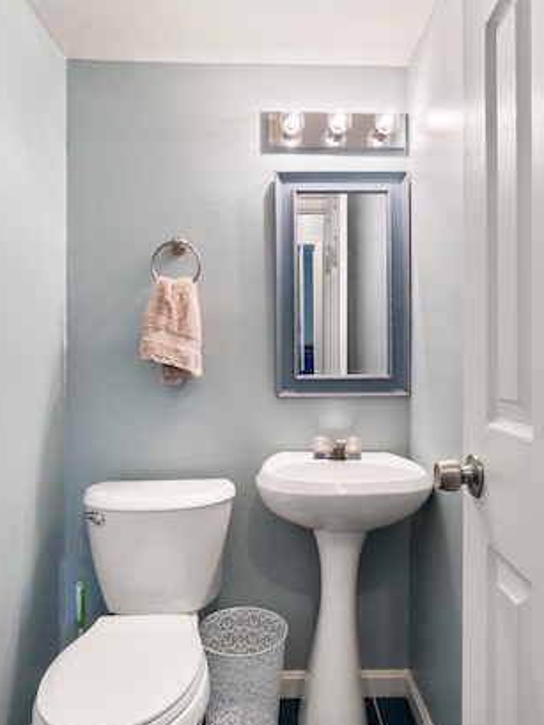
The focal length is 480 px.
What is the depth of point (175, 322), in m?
1.568
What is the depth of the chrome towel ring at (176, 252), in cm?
165.6
